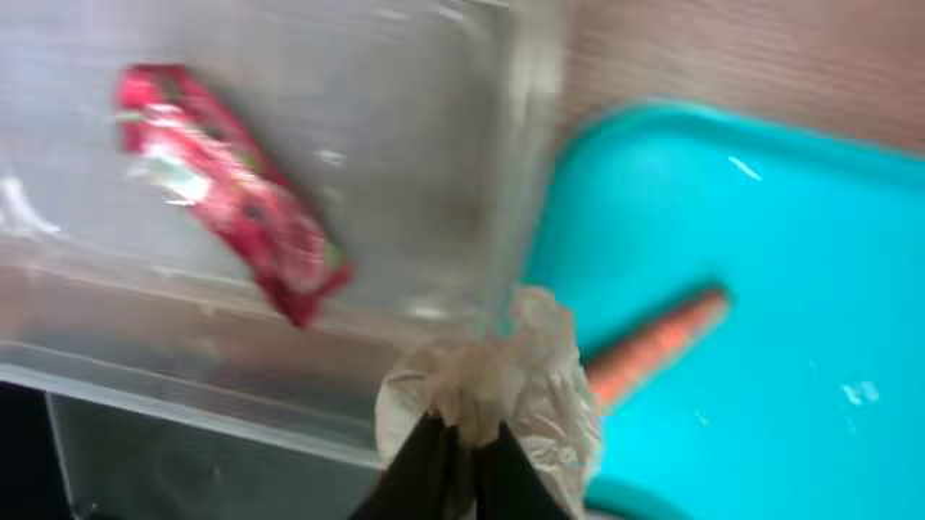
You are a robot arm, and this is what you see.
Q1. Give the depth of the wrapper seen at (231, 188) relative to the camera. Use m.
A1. Maybe 0.235 meters.

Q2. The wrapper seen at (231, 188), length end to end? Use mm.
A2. It's 146 millimeters long.

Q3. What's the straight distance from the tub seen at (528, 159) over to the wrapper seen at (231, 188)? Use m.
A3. Roughly 0.148 meters.

